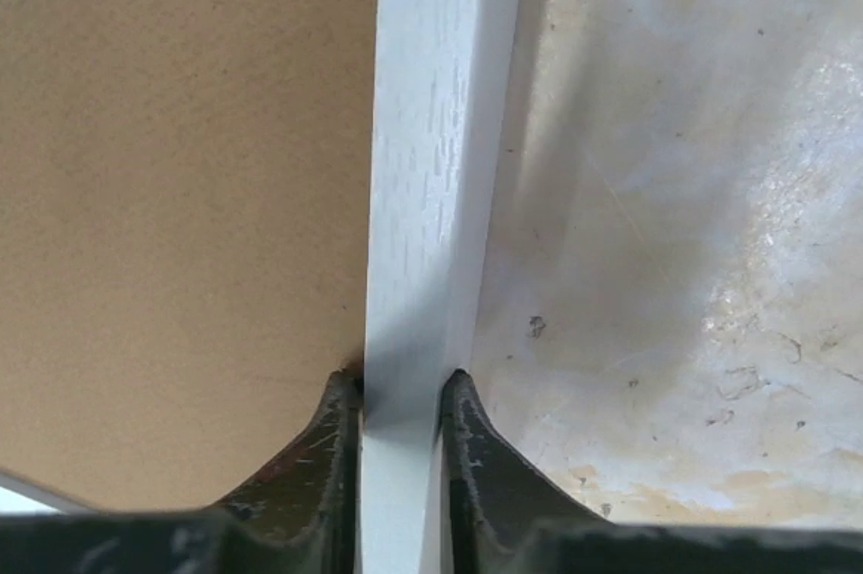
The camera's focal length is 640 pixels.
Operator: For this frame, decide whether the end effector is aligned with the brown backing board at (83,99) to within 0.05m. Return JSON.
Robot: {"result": false}
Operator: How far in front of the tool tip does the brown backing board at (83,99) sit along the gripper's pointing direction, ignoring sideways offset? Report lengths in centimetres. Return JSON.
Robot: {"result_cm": 4.3}
